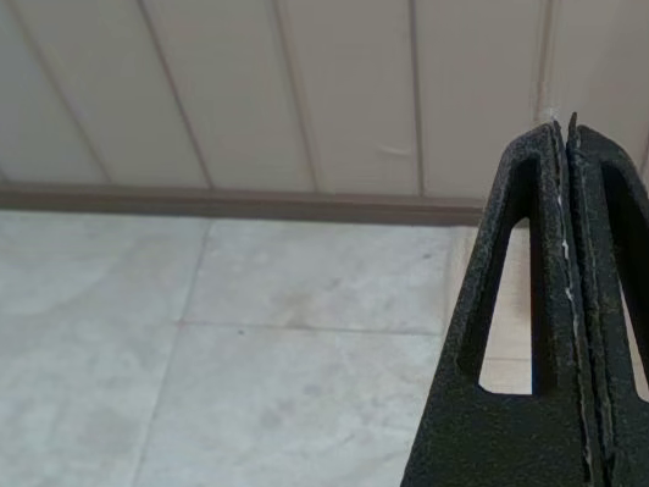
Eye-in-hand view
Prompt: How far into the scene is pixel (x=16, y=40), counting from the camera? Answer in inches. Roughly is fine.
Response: 31in

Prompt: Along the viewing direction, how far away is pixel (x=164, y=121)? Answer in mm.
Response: 867mm

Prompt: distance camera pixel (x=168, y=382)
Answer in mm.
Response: 873mm

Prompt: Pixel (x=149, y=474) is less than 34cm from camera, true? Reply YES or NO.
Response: NO

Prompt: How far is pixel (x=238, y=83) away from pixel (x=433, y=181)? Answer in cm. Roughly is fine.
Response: 24cm

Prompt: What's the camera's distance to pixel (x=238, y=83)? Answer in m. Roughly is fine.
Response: 0.80m

